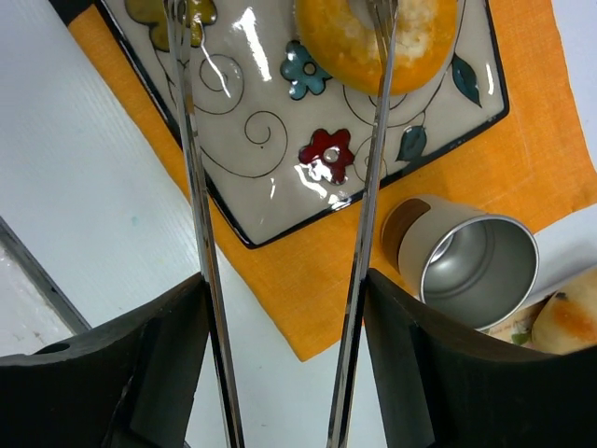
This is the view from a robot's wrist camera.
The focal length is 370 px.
Can you tell how far the metal cup @ (476, 271) is from the camera (inches)?
about 10.4 in
Can you tell how far the orange mat @ (308, 299) is from the camera (inches)?
about 11.5 in
Can you tell how far the point at (430, 195) is from the camera (inches)?
about 10.8 in
Can you tell how far the point at (452, 359) is from the camera (inches)?
about 2.4 in
Can you tell how far the point at (283, 234) is from the camera (inches)?
about 10.2 in
Can you tell how far the plate @ (280, 126) is from the camera (inches)?
about 9.5 in
Not the pixel distance, the real one: how far is the plate @ (280, 126) from the orange mat @ (308, 299) (inches)?
about 5.3 in
